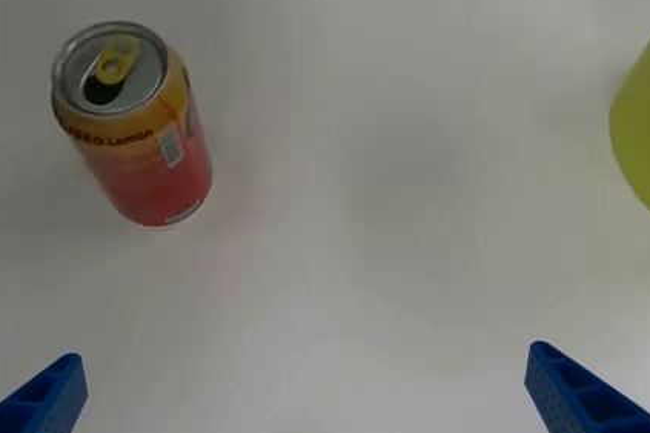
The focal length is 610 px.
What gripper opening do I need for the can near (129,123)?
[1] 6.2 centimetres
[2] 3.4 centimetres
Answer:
1
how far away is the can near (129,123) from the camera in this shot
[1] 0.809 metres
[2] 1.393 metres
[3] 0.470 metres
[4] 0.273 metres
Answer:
4
